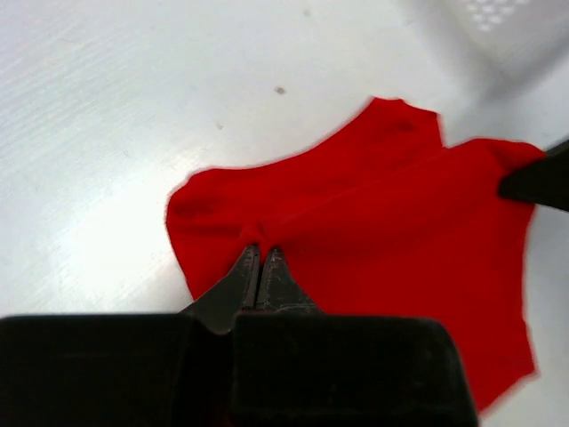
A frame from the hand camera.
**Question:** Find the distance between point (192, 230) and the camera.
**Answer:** I'd say 223 millimetres.

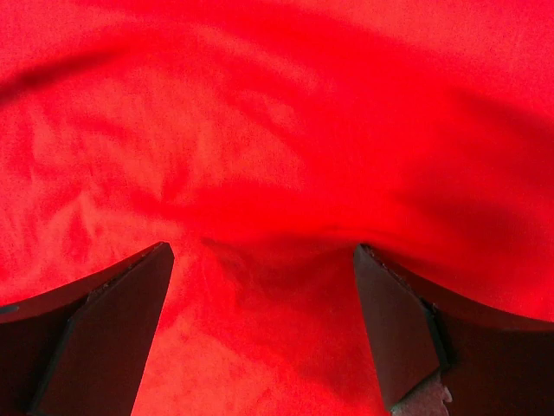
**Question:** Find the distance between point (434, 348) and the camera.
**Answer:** I'd say 75 millimetres.

